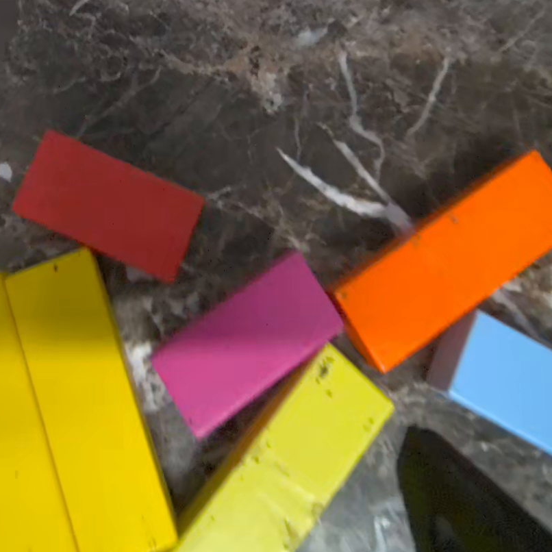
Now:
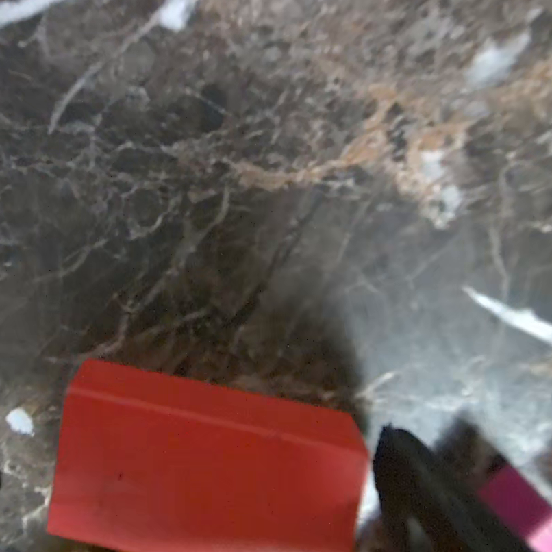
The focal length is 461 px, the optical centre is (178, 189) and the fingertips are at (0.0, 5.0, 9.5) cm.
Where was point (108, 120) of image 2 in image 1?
[104, 16]
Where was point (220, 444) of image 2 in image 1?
[125, 179]
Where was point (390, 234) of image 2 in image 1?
[242, 111]
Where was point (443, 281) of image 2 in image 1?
[266, 142]
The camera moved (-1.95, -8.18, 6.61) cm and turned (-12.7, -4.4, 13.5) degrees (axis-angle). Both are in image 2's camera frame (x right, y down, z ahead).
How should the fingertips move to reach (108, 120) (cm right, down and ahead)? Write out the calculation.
In image 1: (104, 16)
Lens distortion: small, but non-square pixels can throw off triangulation
Depth by eye ≈ 10.2 cm
Right of the camera = (x − centre x) × depth / focal length = (108 − 178) × 10.2 / 461 = -1.5 cm
Down from the camera = (y − centre y) × depth / focal length = (120 − 189) × 10.2 / 461 = -1.5 cm
From the fingertips = (right, down, depth) − fingertips = (-1.5, -1.5, 10.2) − (0.0, 5.0, 9.5) = (-1.5, -6.5, 0.7) cm
Would closing now pinch that exact spot? no
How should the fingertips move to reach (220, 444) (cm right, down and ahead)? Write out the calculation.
In image 1: (125, 179)
Lens distortion: small
Corrected for the turn = (125, 179) rotated by (12.7, 4.4, -13.5) degrees = (146, 85)
Shift in y = 85 − 444 = -359 px
Pixels from centre = 85 − 189 = -104 px
Depth = (focal length × move down − pixels from centre × move ahead) / shift = (461 × (-8.18) − (-104) × 6.61) / (-359) = (-3770.98 − (-687.44)) / (-359) = -3083.54 / (-359) = 8.6 cm
Right of the camera ≈ 0.8 cm
Down from the camera ≈ 4.4 cm
From the fingertips = (right, down, depth) − fingertips = (0.8, 4.4, 8.6) − (0.0, 5.0, 9.5) = (0.8, -0.6, -0.9) cm
Would closing now pinch that exact spot? yes
